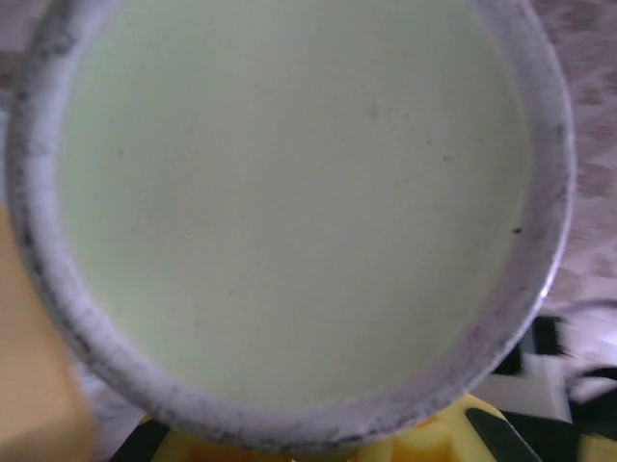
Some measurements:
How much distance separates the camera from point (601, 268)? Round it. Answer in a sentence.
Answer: Point (601, 268) is at a depth of 25 inches.
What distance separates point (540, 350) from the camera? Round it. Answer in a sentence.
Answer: The estimated depth of point (540, 350) from the camera is 8 inches.
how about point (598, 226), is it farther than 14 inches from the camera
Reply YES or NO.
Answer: YES
